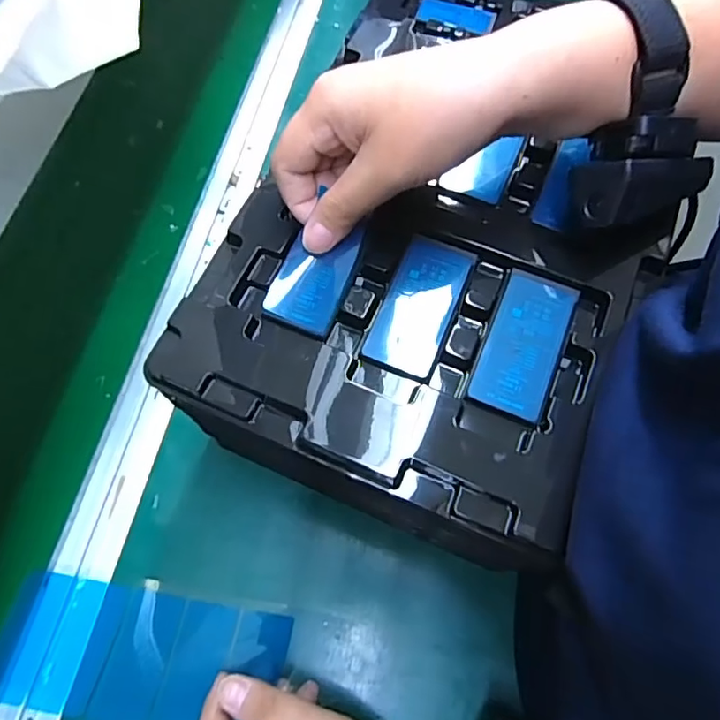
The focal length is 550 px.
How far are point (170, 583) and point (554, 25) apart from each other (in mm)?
383

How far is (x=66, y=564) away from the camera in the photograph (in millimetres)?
380

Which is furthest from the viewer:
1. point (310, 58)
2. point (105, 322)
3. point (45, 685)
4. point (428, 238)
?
point (310, 58)

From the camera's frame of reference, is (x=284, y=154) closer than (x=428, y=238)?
Yes

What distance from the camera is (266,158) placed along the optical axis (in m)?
0.520

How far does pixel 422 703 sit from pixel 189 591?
0.163 metres

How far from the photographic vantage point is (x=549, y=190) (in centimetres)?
30.7

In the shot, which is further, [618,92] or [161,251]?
[161,251]

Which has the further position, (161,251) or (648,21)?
(161,251)

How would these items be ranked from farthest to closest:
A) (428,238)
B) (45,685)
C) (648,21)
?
1. (45,685)
2. (428,238)
3. (648,21)

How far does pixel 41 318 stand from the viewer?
49.9 cm

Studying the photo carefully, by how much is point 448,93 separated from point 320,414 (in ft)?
0.486

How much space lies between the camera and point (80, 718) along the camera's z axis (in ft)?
1.075

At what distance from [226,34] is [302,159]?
16.35 inches

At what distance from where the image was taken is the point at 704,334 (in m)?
0.176

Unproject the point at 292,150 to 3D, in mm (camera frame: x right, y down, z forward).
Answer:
(-31, -97, 253)

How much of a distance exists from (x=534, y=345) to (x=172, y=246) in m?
0.332

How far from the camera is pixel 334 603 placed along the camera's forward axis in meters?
0.370

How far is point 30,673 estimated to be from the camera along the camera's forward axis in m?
0.348

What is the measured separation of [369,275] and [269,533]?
201 millimetres

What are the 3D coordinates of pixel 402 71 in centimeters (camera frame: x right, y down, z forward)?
(1.8, -12.2, 22.9)

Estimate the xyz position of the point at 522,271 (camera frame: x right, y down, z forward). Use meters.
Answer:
(0.085, -0.047, 0.289)

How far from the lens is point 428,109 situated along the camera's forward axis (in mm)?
226
